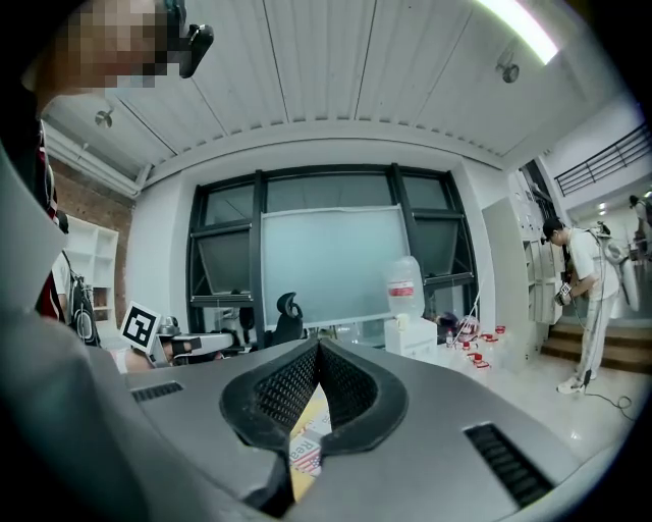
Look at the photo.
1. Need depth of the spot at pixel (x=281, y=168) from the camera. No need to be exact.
about 168 centimeters
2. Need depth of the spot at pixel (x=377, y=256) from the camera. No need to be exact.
about 162 centimeters
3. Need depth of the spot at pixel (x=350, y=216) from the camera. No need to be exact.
about 167 centimeters
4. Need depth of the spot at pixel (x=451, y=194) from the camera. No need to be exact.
about 171 centimeters
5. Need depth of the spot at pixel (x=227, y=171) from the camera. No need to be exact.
about 155 centimeters
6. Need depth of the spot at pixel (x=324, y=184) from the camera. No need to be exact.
about 180 centimeters
